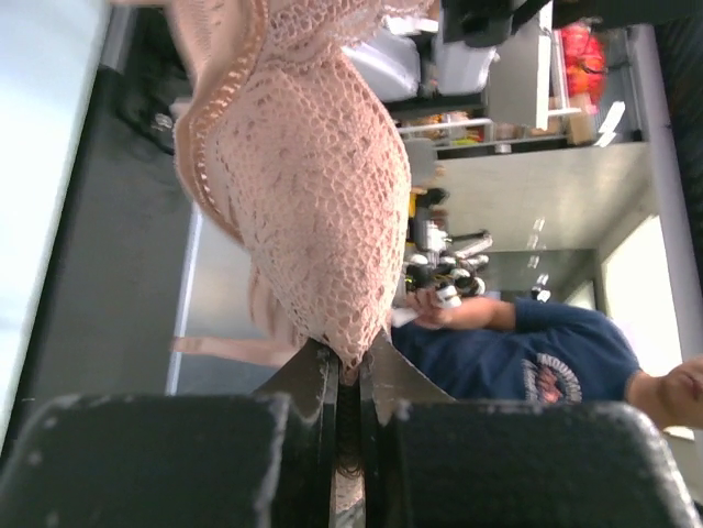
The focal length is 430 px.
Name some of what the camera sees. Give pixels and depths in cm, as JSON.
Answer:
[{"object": "bra", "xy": [320, 187], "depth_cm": 9.7}]

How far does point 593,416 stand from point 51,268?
0.315 metres

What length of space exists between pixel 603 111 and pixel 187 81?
457.7 cm

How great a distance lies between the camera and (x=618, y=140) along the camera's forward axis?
3.992 metres

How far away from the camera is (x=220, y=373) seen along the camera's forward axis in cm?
43.5

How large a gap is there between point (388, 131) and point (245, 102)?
0.113 feet

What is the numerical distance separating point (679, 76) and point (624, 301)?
7.070ft

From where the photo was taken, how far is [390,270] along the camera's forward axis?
10.3 cm

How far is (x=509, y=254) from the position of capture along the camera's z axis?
516.1cm

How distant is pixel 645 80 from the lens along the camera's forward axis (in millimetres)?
3768

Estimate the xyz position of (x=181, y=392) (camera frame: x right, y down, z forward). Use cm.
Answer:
(-15.1, 11.4, 37.8)

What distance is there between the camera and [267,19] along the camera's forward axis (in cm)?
10.0

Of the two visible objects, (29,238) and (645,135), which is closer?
(29,238)

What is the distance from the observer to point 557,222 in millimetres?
4789

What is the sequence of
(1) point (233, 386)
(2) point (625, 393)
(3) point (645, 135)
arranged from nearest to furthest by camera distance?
(1) point (233, 386), (2) point (625, 393), (3) point (645, 135)

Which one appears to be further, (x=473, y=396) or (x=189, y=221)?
(x=473, y=396)

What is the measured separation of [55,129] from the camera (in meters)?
0.276

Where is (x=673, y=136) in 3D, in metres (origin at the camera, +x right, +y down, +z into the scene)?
(2.786, -1.087, 3.653)
